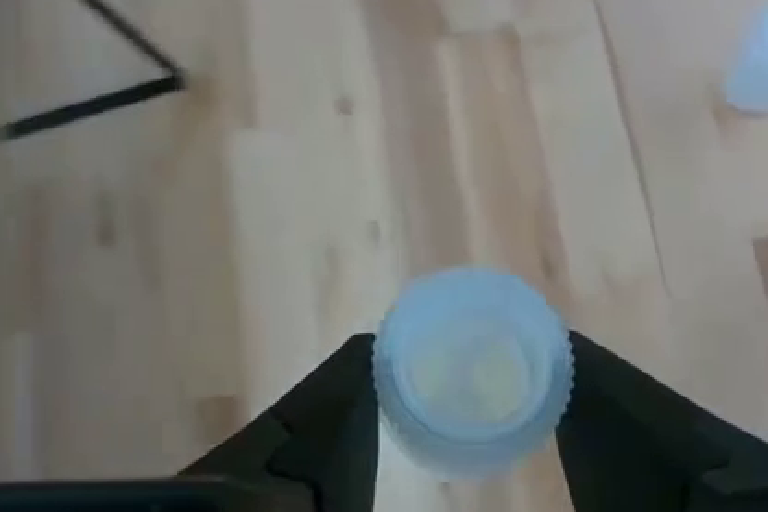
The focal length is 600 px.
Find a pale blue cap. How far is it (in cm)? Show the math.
Position in the image: (473, 374)
Endpoints: (472, 268), (472, 475)
Apparent size = 475 - 268 = 207 px
True size ~ 3.1 cm
Distance = focal length * true size / apparent size = 600 * 3.1 / 207 = 9.0 cm
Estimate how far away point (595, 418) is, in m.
0.081
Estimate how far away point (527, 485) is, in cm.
28.4
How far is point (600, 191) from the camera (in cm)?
30.3
